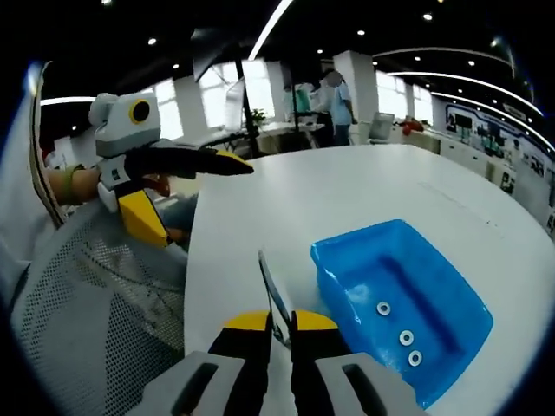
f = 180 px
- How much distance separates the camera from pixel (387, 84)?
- Roughly 3.267 m
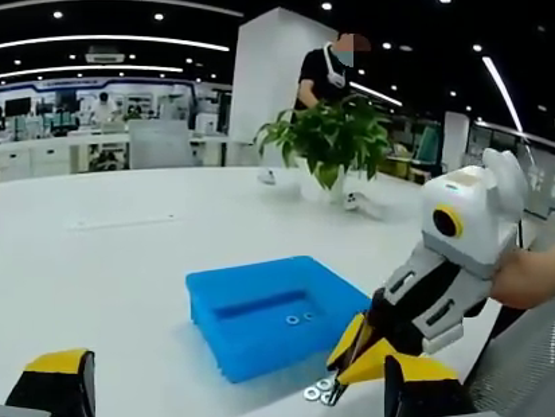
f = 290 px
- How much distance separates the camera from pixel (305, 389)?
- Roughly 0.217 m
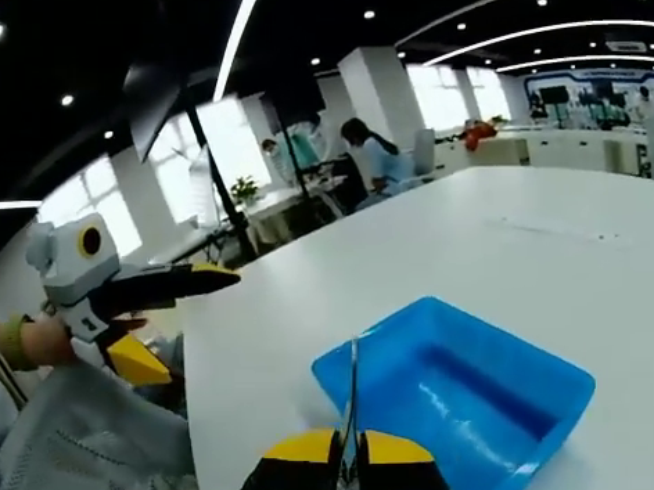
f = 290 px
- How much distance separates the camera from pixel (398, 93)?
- Roughly 3.590 m
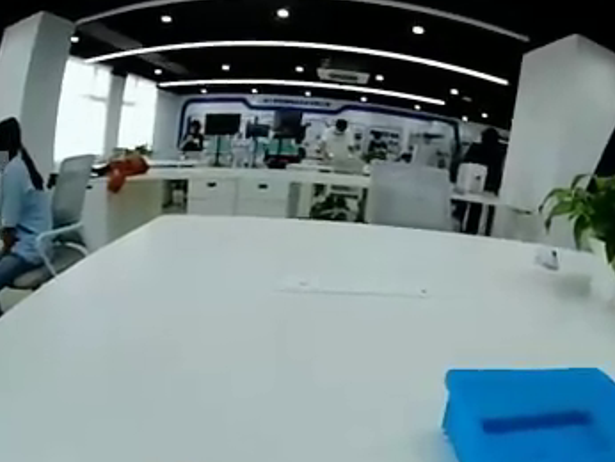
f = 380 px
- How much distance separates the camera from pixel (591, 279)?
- Roughly 0.745 m
